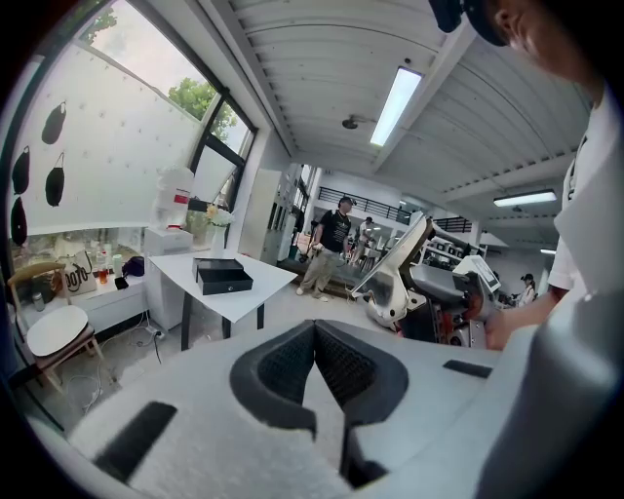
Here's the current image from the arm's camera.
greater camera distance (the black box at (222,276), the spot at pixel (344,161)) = spot at pixel (344,161)
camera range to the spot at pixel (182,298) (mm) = 717
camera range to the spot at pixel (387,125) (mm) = 1314
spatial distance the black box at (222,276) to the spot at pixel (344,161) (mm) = 3445
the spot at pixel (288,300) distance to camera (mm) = 2191
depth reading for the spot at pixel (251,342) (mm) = 73
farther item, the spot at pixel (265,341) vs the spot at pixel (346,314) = spot at pixel (346,314)
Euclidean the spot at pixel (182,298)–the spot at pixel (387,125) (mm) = 2517
